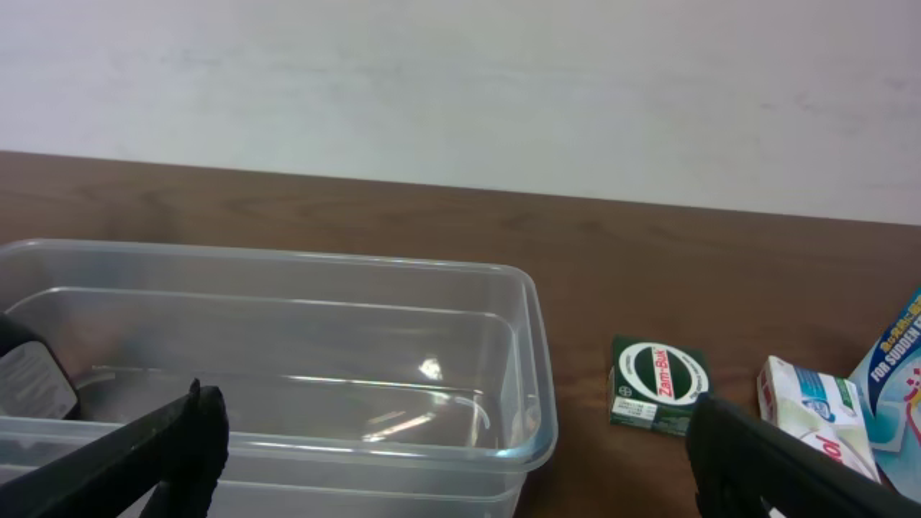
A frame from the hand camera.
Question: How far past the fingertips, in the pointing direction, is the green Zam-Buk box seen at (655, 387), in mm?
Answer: 162 mm in the pointing direction.

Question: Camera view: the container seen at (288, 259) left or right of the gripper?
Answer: Left, judging by the image.

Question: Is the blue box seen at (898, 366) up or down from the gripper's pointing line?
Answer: To aim directly at the blue box seen at (898, 366), the end effector must shift, in its own frame, down.

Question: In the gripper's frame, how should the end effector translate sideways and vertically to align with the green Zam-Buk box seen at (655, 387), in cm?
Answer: Aligning the claw with the green Zam-Buk box seen at (655, 387) in the gripper's frame takes 12.4 cm to the right and 12.5 cm down.

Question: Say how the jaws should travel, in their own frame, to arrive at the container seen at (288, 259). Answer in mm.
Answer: In the gripper frame, the offset from the fingertips to the container seen at (288, 259) is 98 mm to the left, 42 mm down and 173 mm forward.

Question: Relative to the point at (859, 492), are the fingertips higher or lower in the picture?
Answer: In the picture, the fingertips appear higher than the point at (859, 492).

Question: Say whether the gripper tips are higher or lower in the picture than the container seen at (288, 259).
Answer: In the picture, the gripper tips appear lower than the container seen at (288, 259).

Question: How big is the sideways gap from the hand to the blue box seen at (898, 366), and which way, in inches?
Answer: Roughly 10.3 in to the right for the blue box seen at (898, 366).

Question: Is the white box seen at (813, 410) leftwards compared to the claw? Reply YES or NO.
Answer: NO

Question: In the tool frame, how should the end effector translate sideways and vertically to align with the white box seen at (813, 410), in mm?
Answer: In the tool frame, pointing the fingers straight at the white box seen at (813, 410) calls for a shift of 209 mm to the right and 124 mm down.

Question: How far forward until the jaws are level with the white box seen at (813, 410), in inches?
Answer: Still 5.5 in.

